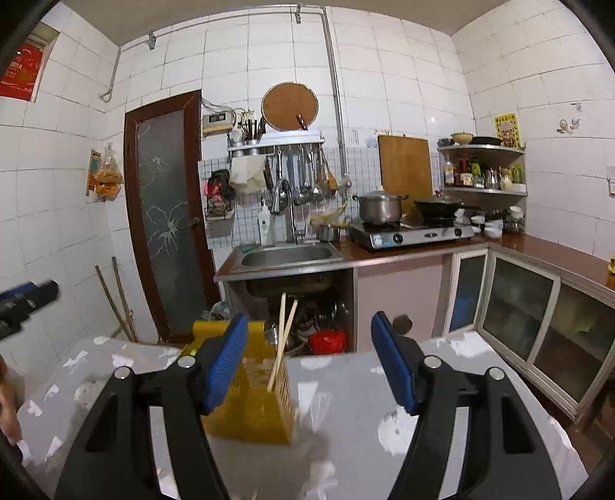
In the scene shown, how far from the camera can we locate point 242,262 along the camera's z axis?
1.152m

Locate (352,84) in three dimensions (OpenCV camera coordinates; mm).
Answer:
(309, -1181, 1345)

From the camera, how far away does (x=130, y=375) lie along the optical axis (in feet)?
0.199

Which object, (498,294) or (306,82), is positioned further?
(306,82)

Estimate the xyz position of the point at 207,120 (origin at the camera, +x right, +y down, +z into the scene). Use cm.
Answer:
(-64.8, -84.8, 125.9)

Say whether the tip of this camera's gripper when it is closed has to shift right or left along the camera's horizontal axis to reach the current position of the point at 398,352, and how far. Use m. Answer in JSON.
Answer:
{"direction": "right", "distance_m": 0.036}

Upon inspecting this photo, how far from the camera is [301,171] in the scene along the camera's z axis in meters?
1.400

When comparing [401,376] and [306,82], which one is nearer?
[401,376]

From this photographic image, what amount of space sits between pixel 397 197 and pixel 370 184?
0.397 m

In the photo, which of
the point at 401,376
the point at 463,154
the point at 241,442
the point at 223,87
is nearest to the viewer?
the point at 401,376

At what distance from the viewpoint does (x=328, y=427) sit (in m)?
0.277

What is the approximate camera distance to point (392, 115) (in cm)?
143.1

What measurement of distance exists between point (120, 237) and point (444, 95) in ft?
9.334

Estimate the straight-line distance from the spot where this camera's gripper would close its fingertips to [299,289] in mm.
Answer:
986

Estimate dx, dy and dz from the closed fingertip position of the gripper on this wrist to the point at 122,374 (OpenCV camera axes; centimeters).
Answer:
(-7.2, 1.0, -7.0)

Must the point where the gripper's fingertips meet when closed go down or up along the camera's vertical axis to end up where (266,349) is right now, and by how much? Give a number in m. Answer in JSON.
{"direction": "down", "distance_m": 0.089}

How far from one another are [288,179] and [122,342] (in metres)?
1.230

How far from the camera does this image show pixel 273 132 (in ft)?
4.450

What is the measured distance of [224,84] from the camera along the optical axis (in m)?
1.233

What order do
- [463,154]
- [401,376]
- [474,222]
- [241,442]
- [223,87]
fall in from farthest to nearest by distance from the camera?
[474,222]
[463,154]
[223,87]
[241,442]
[401,376]

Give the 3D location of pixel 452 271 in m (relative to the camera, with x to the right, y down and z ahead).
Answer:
(0.788, 0.104, 1.118)

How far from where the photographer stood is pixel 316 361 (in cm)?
42.3

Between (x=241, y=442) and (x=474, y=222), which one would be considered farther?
(x=474, y=222)

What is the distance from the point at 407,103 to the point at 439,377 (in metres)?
1.924

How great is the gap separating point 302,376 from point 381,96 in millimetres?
1767

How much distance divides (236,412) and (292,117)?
60.57 inches

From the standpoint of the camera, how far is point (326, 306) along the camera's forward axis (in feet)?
4.729
